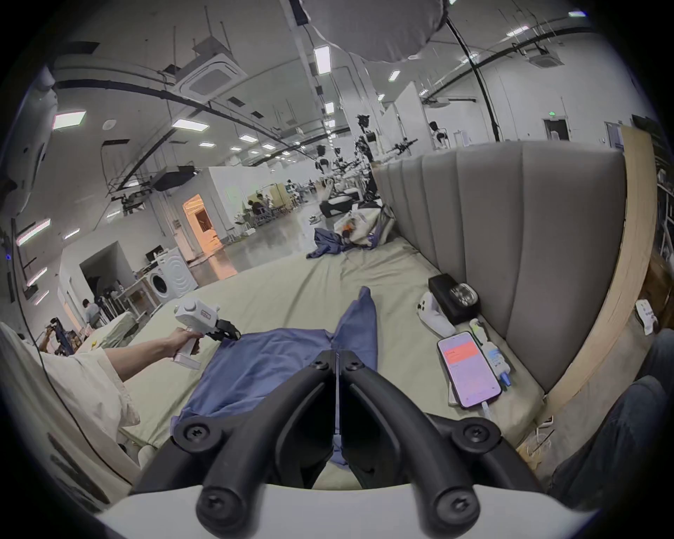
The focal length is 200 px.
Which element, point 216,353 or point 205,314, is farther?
point 216,353

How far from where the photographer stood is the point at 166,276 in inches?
96.34

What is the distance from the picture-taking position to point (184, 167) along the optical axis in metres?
5.175

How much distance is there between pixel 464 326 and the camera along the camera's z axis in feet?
1.203

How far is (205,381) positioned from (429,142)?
2.949 metres

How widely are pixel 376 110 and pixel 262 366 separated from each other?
6.533 m

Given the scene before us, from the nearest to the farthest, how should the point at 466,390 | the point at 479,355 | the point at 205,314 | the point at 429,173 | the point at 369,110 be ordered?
the point at 466,390 → the point at 479,355 → the point at 429,173 → the point at 205,314 → the point at 369,110

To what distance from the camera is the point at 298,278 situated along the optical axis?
885mm

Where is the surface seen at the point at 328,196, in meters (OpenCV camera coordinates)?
(-0.180, -1.616, 4.194)

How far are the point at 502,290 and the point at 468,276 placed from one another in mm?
120

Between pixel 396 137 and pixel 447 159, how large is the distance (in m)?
3.628

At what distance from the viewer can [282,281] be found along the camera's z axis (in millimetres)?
917

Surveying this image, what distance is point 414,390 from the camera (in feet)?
0.981

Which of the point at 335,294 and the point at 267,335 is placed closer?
the point at 267,335

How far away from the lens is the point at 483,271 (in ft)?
1.096

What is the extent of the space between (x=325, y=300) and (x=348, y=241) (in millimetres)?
434

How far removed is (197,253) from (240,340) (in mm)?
7872

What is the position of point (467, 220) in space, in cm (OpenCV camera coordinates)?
(26.2, -10.0, 33.8)

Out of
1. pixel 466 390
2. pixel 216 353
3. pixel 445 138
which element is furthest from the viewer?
pixel 445 138

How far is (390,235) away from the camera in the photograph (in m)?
0.935

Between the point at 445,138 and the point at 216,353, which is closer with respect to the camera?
the point at 216,353

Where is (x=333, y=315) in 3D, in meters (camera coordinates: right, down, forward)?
(-0.011, 0.134, 0.575)

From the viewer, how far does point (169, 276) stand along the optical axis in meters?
2.510
